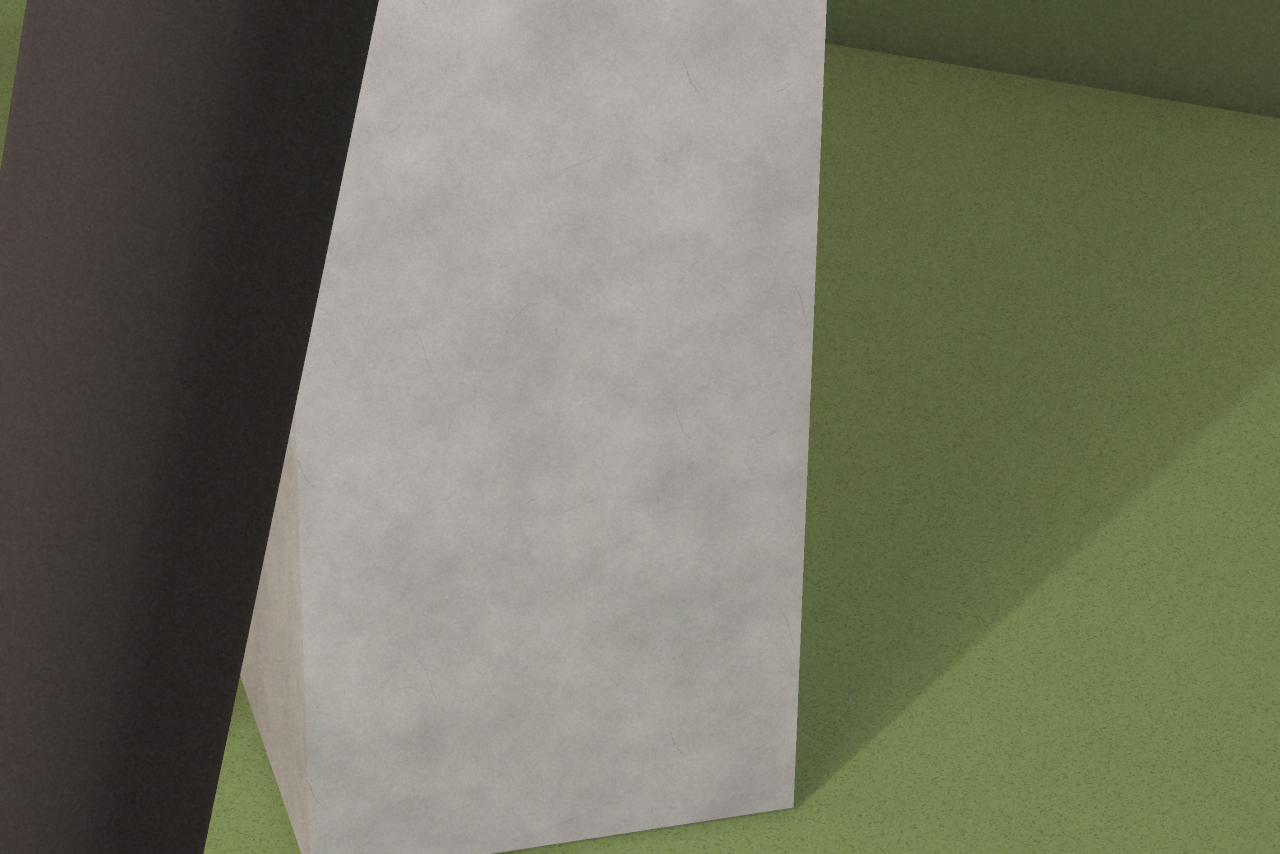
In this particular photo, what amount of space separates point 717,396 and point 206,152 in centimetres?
174.3

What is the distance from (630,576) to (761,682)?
0.126 meters

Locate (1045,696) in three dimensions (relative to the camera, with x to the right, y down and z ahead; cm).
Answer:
(27.2, 18.1, 269.1)

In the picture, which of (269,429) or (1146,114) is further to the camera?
(1146,114)

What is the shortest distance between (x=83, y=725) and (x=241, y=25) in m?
0.144

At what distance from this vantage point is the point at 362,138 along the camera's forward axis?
2.250 metres

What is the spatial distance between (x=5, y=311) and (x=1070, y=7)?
285.4 cm

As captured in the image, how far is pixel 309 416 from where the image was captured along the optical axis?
2330mm

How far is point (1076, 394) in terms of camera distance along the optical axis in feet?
9.987

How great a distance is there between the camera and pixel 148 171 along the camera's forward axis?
66.3 cm

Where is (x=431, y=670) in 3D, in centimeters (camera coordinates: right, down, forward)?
(-12.7, 14.8, 244.1)

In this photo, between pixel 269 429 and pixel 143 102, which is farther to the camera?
pixel 269 429

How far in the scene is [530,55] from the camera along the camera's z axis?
225.3 centimetres

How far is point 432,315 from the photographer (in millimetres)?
2318

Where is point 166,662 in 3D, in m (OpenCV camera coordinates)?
(-0.085, 0.042, 0.720)

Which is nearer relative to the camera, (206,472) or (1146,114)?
(206,472)

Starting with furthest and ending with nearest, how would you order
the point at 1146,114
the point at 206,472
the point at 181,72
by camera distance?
1. the point at 1146,114
2. the point at 206,472
3. the point at 181,72

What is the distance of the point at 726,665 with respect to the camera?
2.500 meters

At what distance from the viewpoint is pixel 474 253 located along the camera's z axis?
230.6 cm

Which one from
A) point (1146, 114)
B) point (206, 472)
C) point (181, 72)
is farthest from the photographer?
point (1146, 114)

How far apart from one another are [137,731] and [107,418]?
6.8 cm

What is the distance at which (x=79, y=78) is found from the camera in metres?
0.660

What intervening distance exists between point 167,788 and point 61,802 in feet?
0.065
